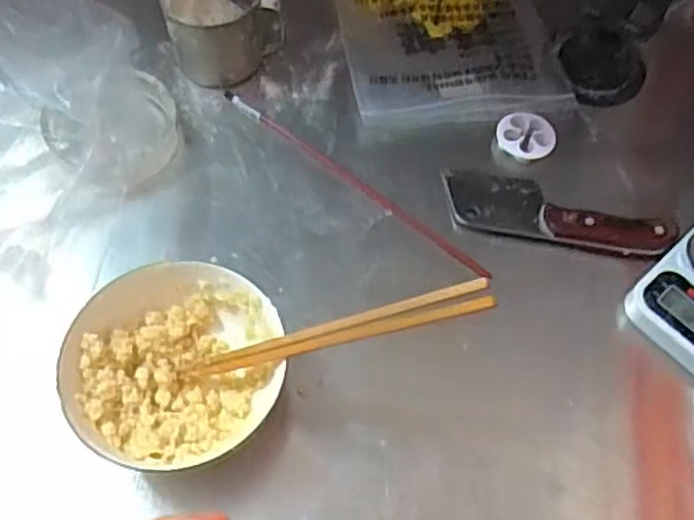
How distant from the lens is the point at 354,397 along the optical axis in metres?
0.496

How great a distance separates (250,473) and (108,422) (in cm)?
9.7

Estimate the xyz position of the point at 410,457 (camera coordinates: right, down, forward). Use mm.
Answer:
(44, 135, 483)

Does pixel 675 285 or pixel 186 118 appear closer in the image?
pixel 675 285

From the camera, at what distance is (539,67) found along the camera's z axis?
645 mm

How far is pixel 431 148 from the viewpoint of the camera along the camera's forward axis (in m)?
0.608

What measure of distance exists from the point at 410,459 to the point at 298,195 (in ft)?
0.748

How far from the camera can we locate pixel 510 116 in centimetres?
61.8

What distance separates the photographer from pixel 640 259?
54.9 centimetres

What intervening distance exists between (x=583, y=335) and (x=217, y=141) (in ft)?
1.101

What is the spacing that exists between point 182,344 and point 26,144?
21.3 centimetres

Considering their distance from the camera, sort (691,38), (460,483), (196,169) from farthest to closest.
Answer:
1. (691,38)
2. (196,169)
3. (460,483)

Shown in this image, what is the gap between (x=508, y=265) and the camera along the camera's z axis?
54.3 centimetres

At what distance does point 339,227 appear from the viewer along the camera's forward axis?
1.856ft

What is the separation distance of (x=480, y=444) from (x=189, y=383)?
20.3cm

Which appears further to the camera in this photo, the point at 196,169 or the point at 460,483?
the point at 196,169

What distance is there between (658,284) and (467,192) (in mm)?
161

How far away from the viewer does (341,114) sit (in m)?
0.621

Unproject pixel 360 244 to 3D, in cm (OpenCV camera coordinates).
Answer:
(1.1, -1.3, 56.0)

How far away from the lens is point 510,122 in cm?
61.5

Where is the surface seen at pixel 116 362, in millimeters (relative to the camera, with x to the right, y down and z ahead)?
(-149, 66, 457)

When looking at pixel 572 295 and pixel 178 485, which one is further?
pixel 572 295

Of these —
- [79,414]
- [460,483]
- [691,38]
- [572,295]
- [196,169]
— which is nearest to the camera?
[79,414]
